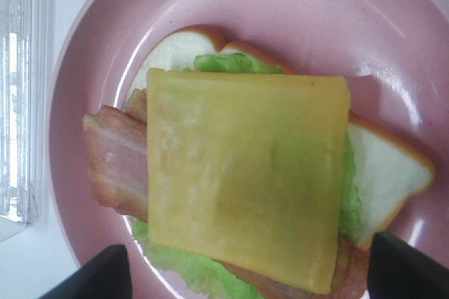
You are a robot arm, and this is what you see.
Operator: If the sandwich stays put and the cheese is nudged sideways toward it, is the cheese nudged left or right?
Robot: right
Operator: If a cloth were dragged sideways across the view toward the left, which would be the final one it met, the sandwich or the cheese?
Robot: the cheese
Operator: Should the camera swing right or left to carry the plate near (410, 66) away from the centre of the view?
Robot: left
